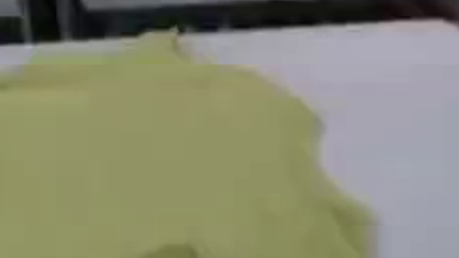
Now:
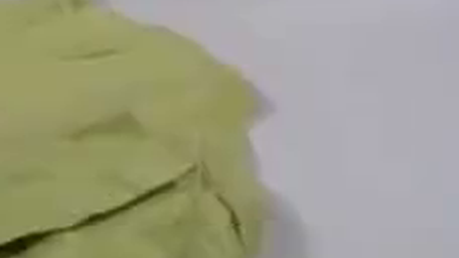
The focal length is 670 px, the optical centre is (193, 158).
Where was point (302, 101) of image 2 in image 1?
[344, 120]
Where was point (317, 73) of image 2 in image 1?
[354, 102]
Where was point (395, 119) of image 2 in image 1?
[408, 133]
